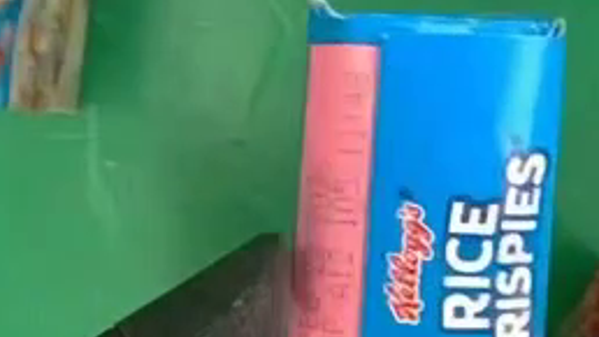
Locate the blue cereal box with one point.
423,247
